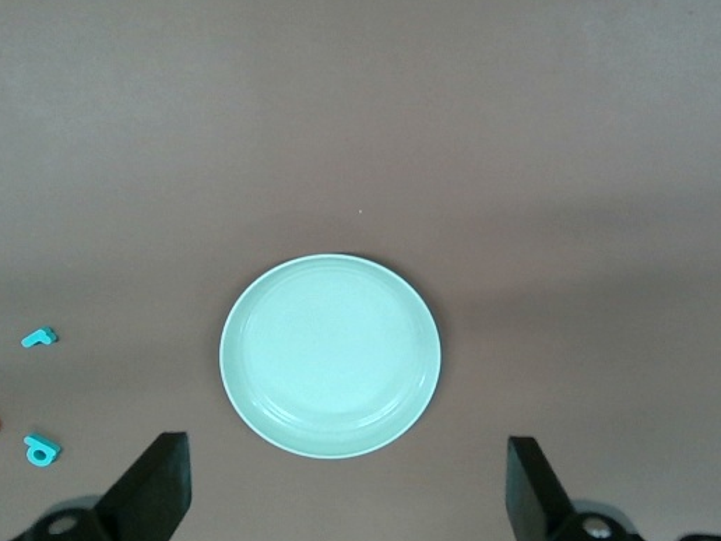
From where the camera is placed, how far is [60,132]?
0.47 meters

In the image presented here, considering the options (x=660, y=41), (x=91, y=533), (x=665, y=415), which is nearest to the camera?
(x=91, y=533)

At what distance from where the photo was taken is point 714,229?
18.84 inches

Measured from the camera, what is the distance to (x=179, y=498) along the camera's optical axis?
14.8 cm

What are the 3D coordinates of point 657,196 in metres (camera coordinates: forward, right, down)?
(0.472, 0.269, -0.067)

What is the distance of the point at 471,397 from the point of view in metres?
0.53

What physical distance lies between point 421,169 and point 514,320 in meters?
0.17

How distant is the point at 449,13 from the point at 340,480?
449mm

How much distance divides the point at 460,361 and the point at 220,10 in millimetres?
374

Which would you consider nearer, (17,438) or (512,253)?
(512,253)

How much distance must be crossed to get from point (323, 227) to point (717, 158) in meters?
0.36

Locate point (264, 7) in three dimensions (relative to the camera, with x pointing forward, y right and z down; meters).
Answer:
(0.440, -0.078, -0.216)

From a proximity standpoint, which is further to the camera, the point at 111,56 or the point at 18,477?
the point at 18,477

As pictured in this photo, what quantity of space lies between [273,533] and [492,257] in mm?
361

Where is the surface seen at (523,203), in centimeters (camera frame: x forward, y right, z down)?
(47.6, 14.6, -6.0)

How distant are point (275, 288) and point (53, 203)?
20.7cm

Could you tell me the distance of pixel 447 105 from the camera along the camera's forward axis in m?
0.46

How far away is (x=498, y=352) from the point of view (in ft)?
1.68

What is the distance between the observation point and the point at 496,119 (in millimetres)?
459

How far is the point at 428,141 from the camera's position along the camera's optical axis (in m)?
0.47

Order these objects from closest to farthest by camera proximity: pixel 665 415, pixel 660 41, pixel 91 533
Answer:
pixel 91 533 < pixel 660 41 < pixel 665 415

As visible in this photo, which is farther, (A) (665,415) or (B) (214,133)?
(A) (665,415)

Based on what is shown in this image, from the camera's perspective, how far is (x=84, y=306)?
0.51 meters
